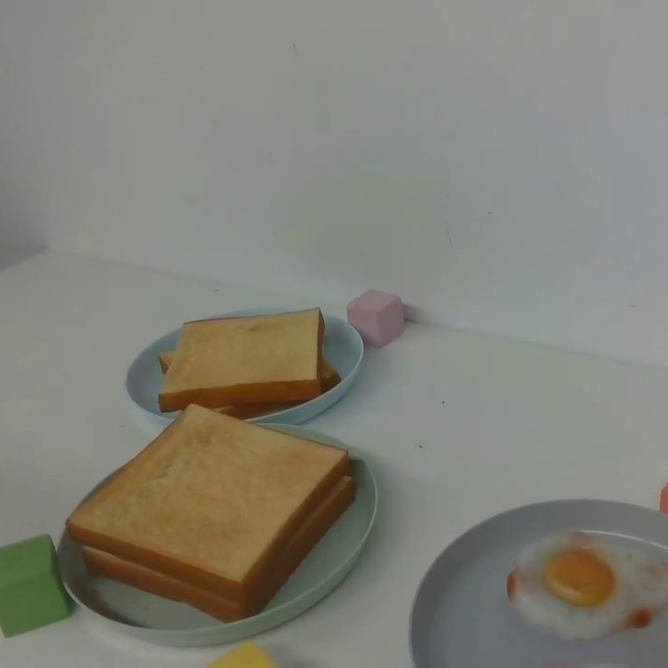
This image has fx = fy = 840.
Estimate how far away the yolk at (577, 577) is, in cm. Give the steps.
Real size ≈ 3.7 cm
Opposite edges: (555, 555), (602, 602)
Size in the image = √((602 − 555)² + (602 − 555)²) = 66 px
Distance = focal length × real size / size in the image = 840 × 3.7 / 66 = 47.1 cm
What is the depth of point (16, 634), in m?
0.460
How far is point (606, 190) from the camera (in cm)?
61.6
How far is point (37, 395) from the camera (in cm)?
68.0
